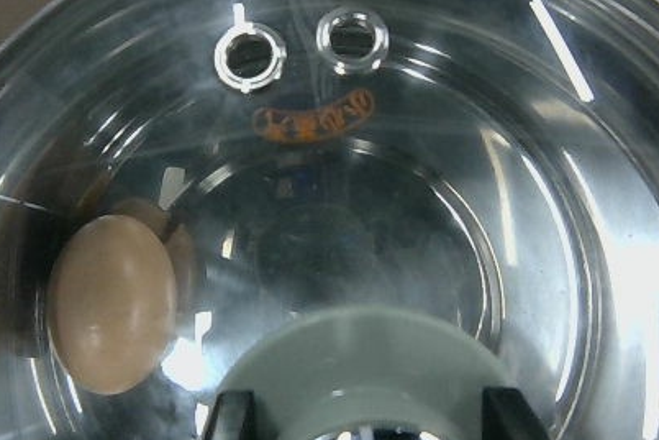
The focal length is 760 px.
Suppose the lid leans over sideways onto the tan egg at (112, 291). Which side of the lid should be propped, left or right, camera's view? left
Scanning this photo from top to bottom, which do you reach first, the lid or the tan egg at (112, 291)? the lid
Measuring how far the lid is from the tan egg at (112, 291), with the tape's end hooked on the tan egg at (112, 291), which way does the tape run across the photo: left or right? right
